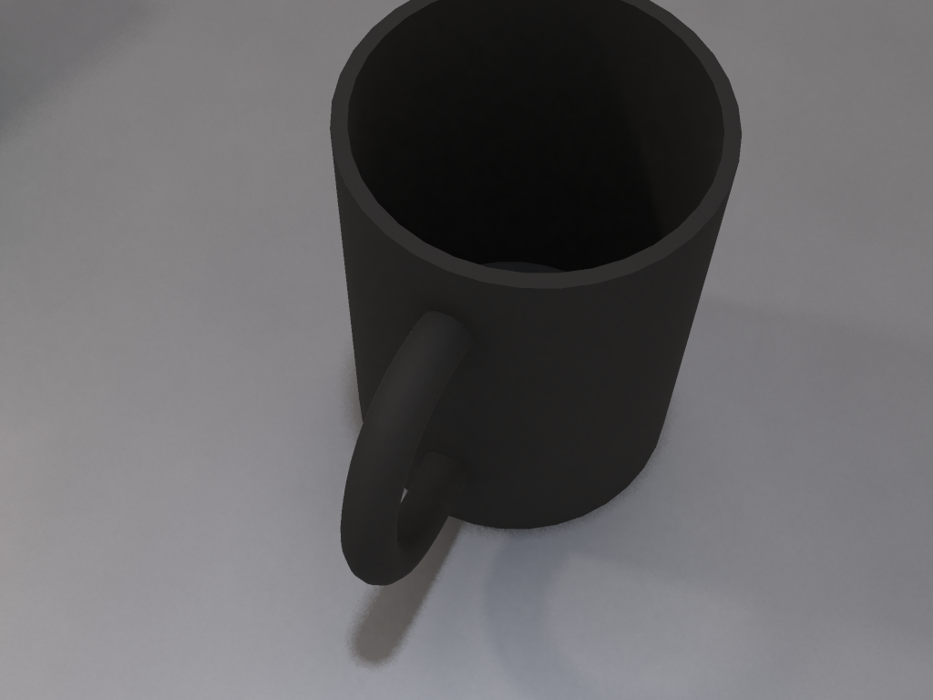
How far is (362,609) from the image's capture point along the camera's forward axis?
29.7 cm

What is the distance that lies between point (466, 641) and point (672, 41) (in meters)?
0.13

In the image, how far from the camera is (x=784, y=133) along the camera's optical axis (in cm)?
36.6

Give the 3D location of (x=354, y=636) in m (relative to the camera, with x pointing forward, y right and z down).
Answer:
(0.294, -0.023, 0.060)

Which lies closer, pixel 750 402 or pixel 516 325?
pixel 516 325

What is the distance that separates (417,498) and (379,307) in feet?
0.15

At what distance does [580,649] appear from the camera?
0.29 meters

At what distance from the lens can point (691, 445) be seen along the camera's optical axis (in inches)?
12.52

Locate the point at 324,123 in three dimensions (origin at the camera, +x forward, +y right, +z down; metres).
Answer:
(0.365, -0.037, -0.059)

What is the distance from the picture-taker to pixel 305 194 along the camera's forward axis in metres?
0.35

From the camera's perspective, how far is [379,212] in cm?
23.2

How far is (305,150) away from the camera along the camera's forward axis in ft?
1.18

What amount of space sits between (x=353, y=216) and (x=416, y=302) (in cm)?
1.8

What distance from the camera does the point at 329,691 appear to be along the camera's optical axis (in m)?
0.29

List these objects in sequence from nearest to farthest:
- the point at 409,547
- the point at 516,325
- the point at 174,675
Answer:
the point at 516,325 < the point at 409,547 < the point at 174,675

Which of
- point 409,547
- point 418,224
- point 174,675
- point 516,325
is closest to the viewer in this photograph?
point 516,325

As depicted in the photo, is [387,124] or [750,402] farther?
[750,402]

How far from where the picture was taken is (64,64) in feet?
1.23

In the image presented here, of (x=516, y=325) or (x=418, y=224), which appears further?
(x=418, y=224)

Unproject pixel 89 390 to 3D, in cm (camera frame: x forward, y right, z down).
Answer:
(32.3, -8.7, 0.9)

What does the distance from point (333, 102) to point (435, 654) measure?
118 millimetres

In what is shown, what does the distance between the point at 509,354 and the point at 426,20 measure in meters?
0.07

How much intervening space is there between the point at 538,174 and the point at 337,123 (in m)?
0.08
